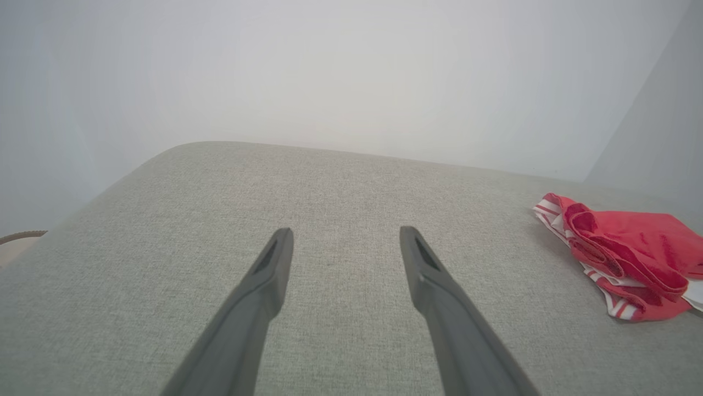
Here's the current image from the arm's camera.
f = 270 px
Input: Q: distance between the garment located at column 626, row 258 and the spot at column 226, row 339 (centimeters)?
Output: Approximately 34.5cm.
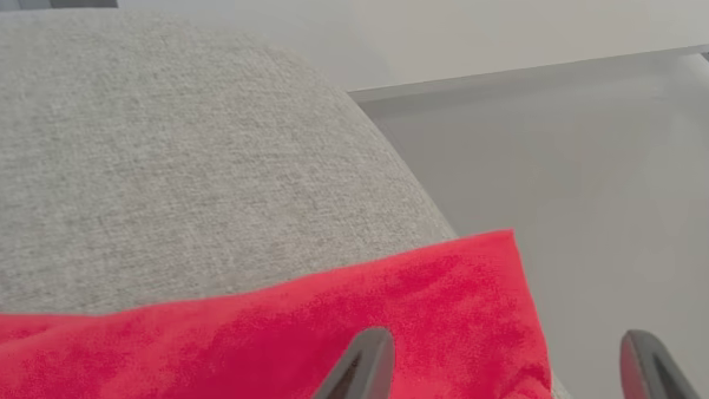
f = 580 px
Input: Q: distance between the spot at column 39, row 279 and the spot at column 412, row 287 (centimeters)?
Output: Approximately 11.8cm.
